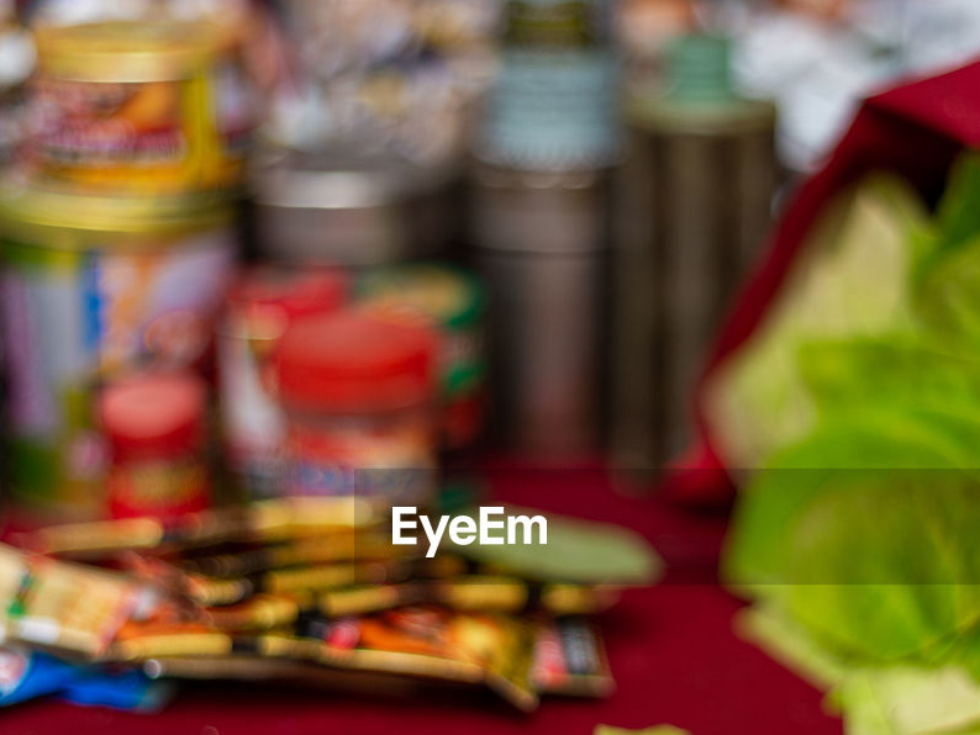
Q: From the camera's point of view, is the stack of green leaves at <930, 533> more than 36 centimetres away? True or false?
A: True
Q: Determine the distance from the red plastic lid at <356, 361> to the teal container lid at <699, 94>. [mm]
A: roughly 196 millimetres
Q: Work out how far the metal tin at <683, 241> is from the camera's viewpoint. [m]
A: Around 0.966 metres.
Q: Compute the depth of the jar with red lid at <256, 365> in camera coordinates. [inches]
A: It's roughly 36.5 inches from the lens.
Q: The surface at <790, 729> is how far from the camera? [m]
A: The camera is 0.822 metres from the surface at <790, 729>.
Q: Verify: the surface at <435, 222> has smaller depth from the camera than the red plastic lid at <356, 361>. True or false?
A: False
